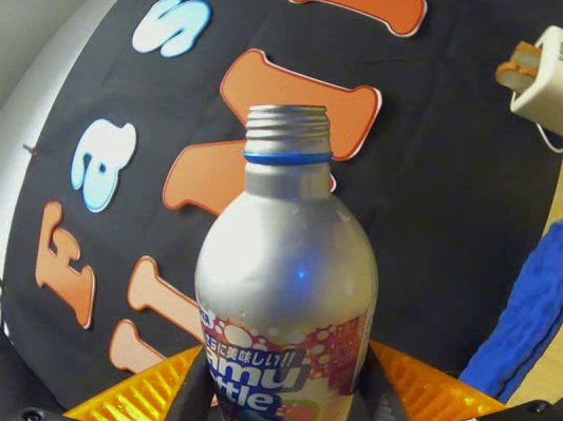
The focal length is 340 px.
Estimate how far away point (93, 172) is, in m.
0.673
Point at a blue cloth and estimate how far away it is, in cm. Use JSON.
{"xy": [547, 283], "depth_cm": 31.4}
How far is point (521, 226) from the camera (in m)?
0.436
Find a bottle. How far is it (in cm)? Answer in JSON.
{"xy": [284, 283], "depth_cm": 9.1}
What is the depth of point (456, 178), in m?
0.473
